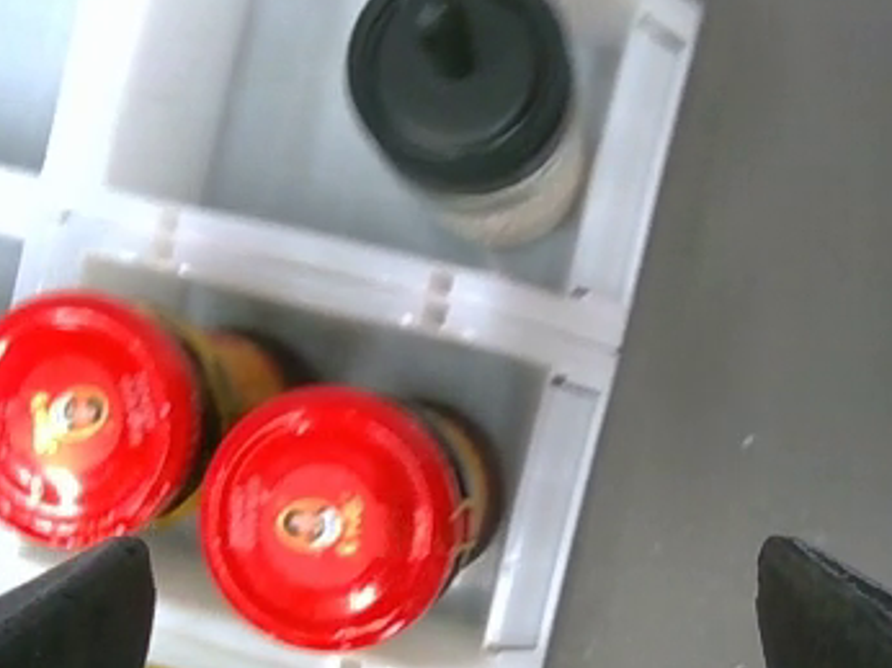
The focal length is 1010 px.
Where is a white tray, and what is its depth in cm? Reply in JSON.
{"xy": [29, 58], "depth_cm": 40.2}
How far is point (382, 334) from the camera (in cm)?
38.4
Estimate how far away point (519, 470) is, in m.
0.341
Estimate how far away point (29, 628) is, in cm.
10.6
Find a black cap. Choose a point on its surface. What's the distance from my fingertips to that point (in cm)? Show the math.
Where the fingertips would meet: pixel (454, 558), depth ≈ 14.9 cm
Black cap: pixel (460, 63), depth ≈ 26.7 cm
Ahead = object depth - fingertip depth = 26.7 - 14.9 = 11.8 cm
Right of the fingertips ≈ -0.1 cm
Down from the fingertips ≈ -11.5 cm
Distance = sqrt(ahead^2 + right^2 + down^2) = sqrt(11.8^2 + (-0.1)^2 + (-11.5)^2) = 16.5 cm
